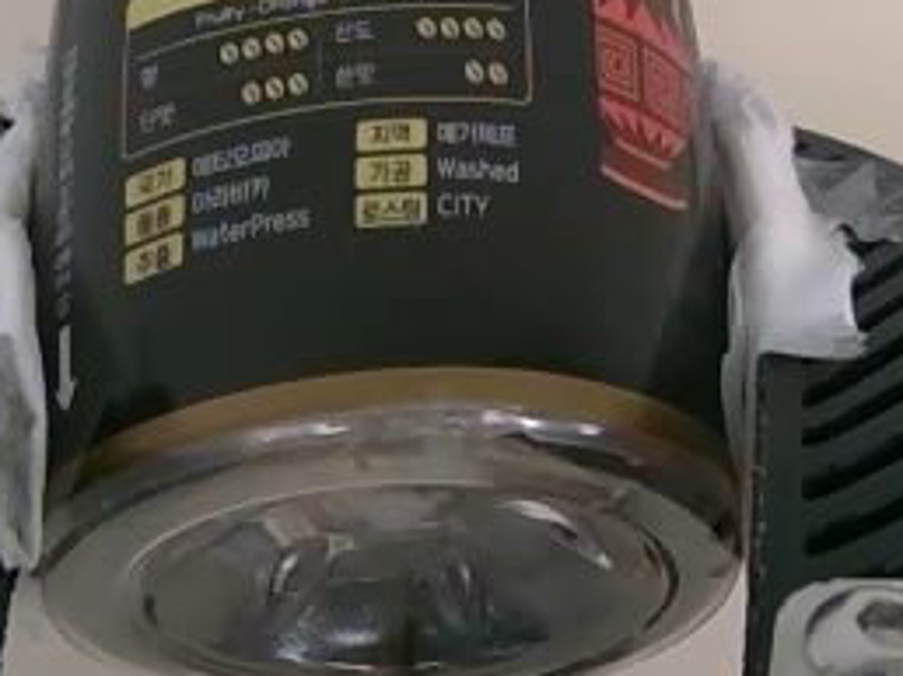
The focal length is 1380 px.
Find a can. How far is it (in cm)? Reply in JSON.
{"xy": [379, 253], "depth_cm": 9.1}
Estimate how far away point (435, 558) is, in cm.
10.1
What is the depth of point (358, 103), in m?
0.096
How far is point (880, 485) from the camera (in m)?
0.079
